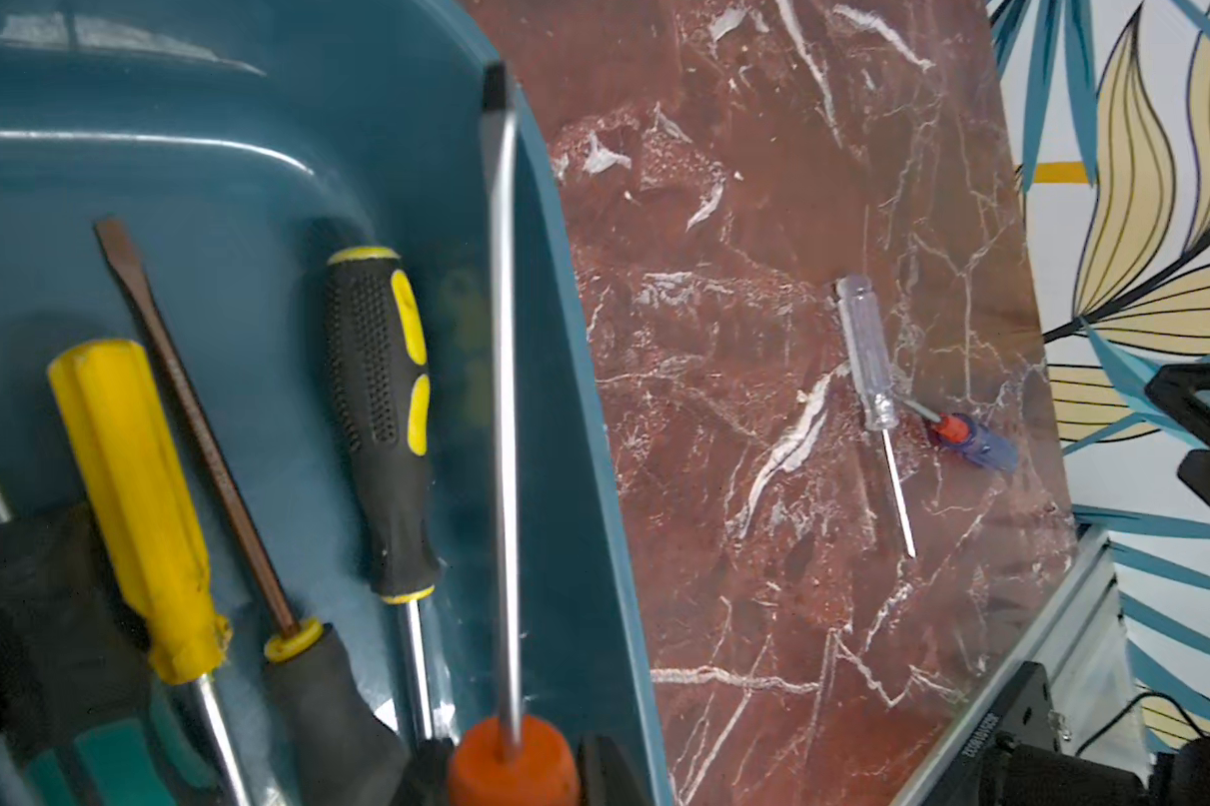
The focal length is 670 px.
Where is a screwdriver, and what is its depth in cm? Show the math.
Position in the image: (870, 368)
Opposite edges: (852, 275), (908, 555)
Apparent size = √((908 − 852)² + (555 − 275)²) = 286 px
Real size ≈ 14.7 cm
Distance = focal length × real size / apparent size = 670 × 14.7 / 286 = 34.4 cm
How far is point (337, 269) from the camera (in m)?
0.163
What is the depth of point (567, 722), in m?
0.166
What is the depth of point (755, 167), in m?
0.311
